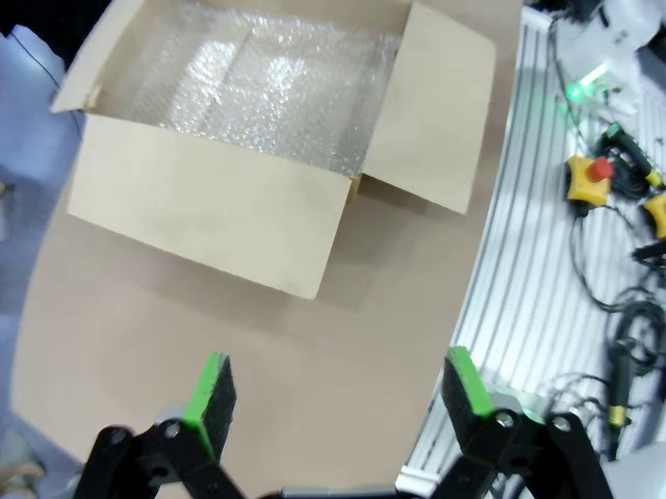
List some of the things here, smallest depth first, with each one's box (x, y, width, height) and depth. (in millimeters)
open cardboard box: [53, 0, 442, 298]; 373 mm
clear bubble wrap: [97, 0, 304, 177]; 472 mm

